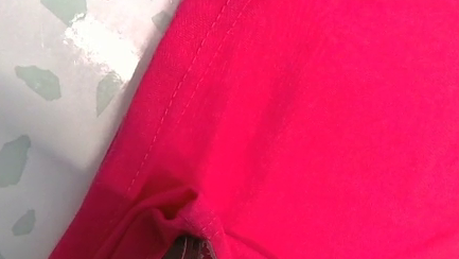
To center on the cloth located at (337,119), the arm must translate right.
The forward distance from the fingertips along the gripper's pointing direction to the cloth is 0.052 meters.
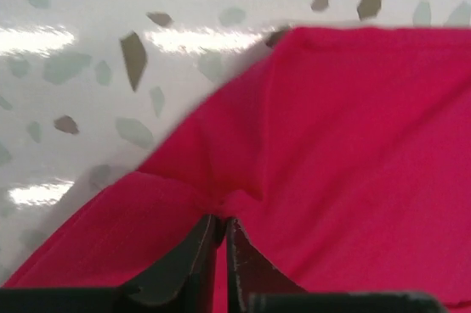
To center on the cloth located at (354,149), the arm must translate right.
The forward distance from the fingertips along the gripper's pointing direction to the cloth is 0.066 meters.
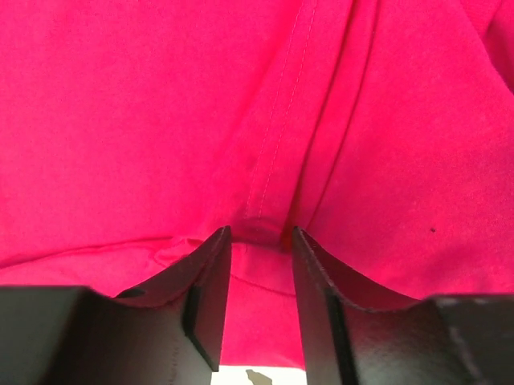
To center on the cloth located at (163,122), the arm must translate left.
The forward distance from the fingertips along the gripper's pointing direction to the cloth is 0.053 meters.
